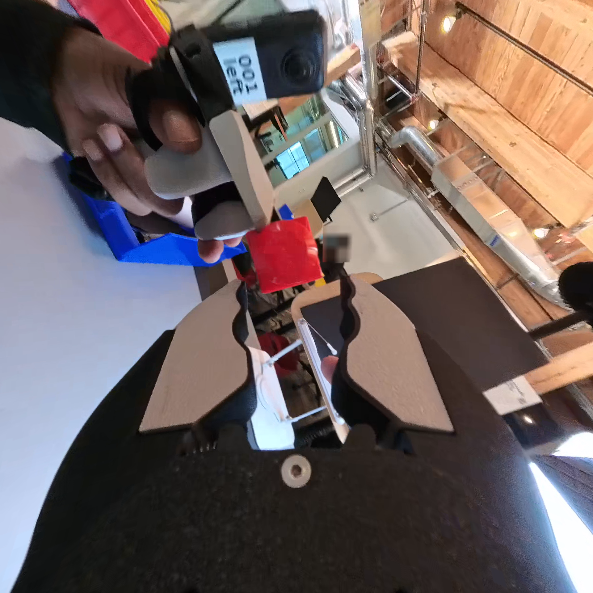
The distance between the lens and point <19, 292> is 0.245 m.
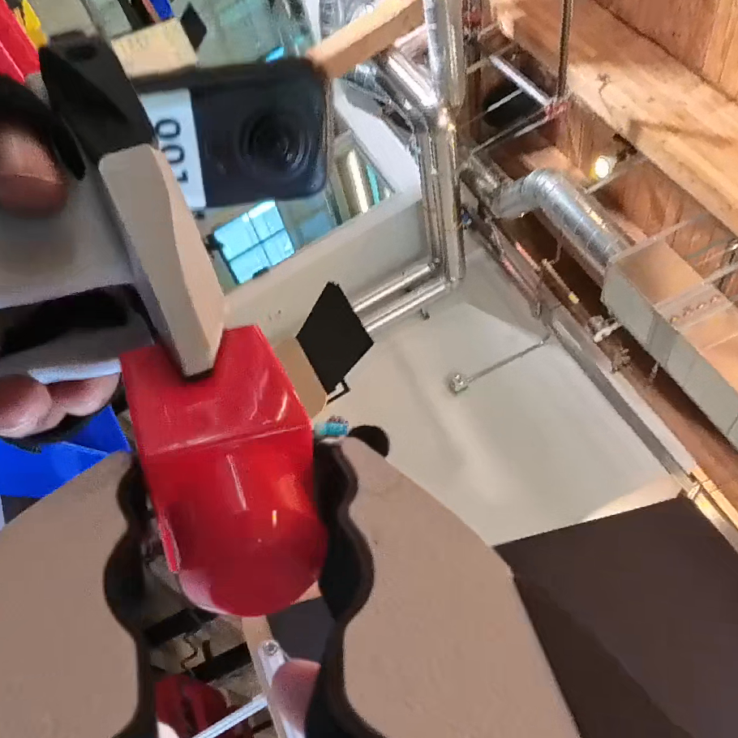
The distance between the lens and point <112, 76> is 0.160 m.
